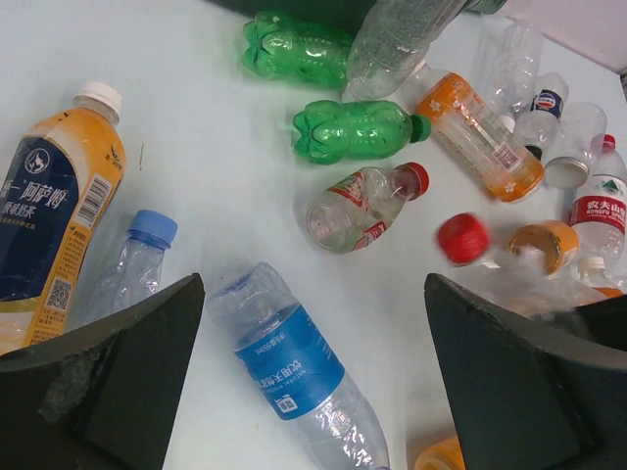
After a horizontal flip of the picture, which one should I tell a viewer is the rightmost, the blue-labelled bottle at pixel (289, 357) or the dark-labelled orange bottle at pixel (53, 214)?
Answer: The dark-labelled orange bottle
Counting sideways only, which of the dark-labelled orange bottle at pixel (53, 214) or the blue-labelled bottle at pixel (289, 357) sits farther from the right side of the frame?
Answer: The dark-labelled orange bottle
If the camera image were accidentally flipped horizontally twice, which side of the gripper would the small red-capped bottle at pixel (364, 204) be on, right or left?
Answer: Right
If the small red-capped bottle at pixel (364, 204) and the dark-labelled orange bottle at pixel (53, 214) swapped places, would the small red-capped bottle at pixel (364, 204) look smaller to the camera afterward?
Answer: No
